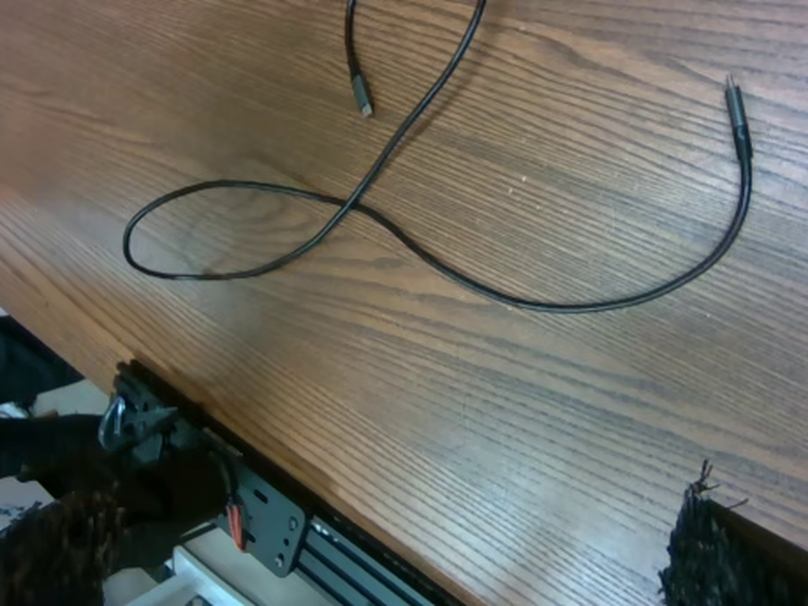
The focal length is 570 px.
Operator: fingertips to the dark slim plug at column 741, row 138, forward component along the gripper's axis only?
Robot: Something like 22.2 centimetres.
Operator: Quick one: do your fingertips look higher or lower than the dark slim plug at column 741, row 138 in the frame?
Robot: The fingertips are lower in the frame.
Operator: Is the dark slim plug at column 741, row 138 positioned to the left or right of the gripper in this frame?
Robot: The answer is right.
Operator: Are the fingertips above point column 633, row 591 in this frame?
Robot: Yes.
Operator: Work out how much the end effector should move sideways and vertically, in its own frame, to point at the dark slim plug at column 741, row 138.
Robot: Move 17.0 centimetres to the right and 3.4 centimetres up.
